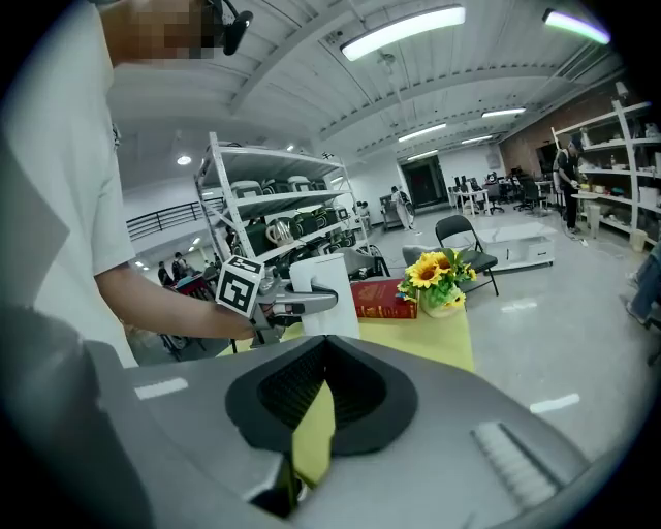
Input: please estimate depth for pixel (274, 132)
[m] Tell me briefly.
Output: About 2.04 m from the camera.
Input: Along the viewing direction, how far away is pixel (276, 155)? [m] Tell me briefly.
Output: Pixel (276, 155) sits about 1.27 m away.
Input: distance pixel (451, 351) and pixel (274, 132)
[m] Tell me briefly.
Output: 3.06 m
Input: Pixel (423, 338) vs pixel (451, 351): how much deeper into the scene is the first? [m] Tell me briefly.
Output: 0.07 m, approximately.
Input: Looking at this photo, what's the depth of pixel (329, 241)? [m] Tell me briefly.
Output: 2.04 m.
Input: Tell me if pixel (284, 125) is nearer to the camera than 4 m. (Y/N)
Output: Y.
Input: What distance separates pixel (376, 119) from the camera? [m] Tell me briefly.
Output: I'd say 2.60 m.
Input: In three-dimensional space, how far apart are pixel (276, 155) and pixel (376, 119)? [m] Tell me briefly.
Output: Looks like 2.84 m.
